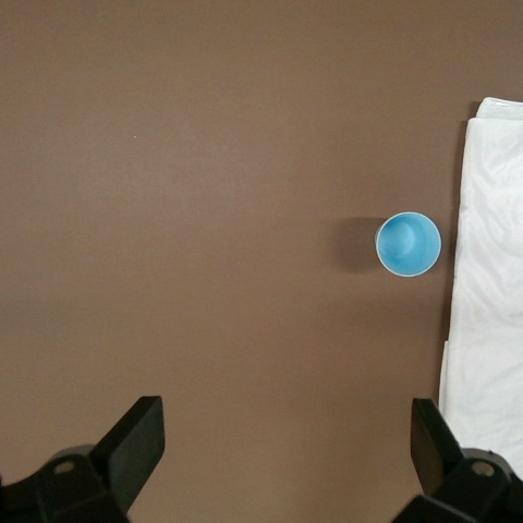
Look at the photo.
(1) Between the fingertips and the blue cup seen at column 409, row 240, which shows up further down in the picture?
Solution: The fingertips
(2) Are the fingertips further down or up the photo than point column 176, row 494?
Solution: Up
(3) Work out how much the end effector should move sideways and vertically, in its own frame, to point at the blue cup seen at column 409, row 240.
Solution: Right: 14 cm / up: 6 cm
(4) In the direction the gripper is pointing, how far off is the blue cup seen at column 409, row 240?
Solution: Approx. 41 cm
